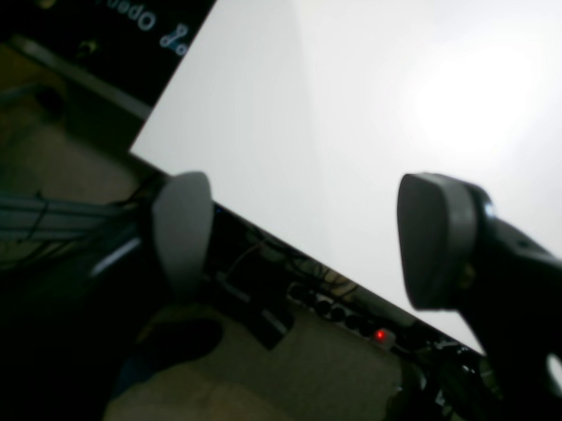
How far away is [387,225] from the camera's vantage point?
0.210 metres

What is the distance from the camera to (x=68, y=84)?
120.5 cm

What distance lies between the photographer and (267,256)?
0.971 m

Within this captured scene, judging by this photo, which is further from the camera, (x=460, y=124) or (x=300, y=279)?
(x=300, y=279)

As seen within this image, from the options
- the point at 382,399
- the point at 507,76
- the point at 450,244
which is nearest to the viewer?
the point at 450,244

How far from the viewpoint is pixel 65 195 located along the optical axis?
1.152m

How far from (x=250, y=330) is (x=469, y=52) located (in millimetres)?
900

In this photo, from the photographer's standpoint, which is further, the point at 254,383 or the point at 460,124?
the point at 254,383

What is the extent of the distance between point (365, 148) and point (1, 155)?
4.785 ft

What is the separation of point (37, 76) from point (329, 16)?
1385 millimetres

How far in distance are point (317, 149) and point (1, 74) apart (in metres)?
1.546

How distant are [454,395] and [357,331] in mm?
258

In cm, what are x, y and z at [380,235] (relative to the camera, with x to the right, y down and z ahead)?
(6.7, 1.7, 21.0)

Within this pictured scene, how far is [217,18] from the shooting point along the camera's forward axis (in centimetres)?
25.1

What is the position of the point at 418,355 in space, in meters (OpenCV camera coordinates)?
(0.357, 0.376, 0.804)

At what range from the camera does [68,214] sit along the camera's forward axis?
1.816ft

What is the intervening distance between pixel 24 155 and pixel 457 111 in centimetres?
142.7

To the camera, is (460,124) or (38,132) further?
(38,132)

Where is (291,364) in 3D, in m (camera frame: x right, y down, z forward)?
(0.032, 0.452, 0.944)

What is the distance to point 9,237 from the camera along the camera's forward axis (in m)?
0.470

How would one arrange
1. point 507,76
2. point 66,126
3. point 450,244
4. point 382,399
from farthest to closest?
point 66,126 → point 382,399 → point 507,76 → point 450,244

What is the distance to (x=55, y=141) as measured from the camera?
1.187m

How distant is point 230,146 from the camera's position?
0.783ft
